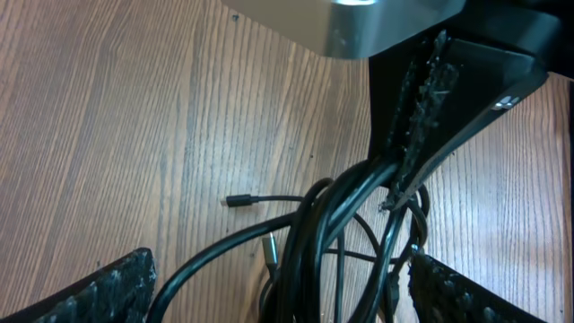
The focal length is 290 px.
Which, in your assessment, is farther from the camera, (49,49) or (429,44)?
(49,49)

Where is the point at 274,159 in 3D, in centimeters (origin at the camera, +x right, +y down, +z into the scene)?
(-1.5, -0.3, 33.4)

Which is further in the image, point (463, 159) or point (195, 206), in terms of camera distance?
point (463, 159)

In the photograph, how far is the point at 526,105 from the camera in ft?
1.21

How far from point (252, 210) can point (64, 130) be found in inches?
9.03

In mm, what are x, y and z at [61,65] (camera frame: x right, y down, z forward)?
(-265, -113, 337)

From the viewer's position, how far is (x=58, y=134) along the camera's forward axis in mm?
322

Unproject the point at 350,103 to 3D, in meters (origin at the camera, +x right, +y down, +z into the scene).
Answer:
(0.075, -0.071, 0.353)

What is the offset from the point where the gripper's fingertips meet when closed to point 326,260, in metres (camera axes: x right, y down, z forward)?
(0.042, 0.074, 0.222)

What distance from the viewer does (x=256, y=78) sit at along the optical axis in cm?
35.1

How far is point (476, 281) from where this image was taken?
12.82 inches

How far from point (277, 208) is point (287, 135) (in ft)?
0.28

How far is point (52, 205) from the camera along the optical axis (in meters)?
0.31

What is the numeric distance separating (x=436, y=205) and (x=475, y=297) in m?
0.30

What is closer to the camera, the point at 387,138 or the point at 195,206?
the point at 387,138

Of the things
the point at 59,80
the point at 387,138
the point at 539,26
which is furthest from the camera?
the point at 59,80

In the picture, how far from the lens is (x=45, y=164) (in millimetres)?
315

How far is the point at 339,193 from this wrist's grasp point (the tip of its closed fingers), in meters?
0.03

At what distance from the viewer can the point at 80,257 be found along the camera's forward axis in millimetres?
301

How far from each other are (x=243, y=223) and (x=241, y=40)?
8.68 inches

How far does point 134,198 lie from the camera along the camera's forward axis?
0.32m

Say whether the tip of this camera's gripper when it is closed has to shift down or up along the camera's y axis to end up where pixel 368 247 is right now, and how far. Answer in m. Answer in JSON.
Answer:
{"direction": "down", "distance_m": 0.061}

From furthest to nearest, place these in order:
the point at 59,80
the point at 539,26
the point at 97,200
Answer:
the point at 59,80 → the point at 97,200 → the point at 539,26

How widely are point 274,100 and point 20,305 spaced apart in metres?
0.34

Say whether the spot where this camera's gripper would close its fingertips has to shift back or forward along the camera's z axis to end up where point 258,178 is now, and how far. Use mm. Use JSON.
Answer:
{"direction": "forward", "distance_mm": 234}

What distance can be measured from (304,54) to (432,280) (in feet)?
1.07

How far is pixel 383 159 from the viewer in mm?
110
